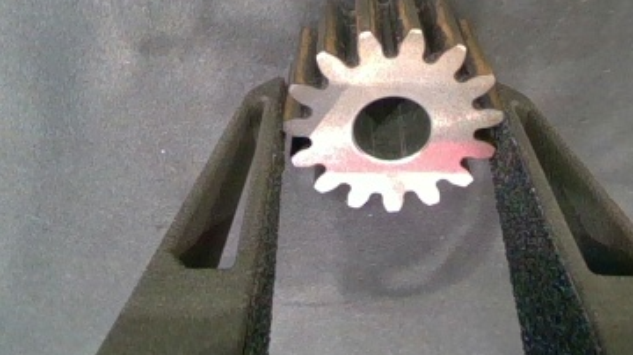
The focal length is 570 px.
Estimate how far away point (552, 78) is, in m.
0.135
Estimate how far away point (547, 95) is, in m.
0.138
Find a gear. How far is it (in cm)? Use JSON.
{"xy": [392, 76], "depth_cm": 10.4}
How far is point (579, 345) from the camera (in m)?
0.073
